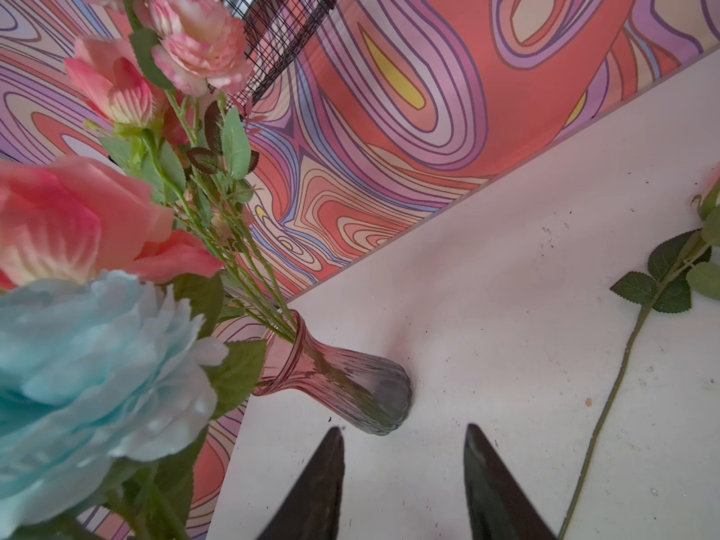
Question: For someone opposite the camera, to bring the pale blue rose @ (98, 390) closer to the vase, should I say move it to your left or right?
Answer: Left

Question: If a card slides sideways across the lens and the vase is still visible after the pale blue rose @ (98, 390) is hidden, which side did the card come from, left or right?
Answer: Left

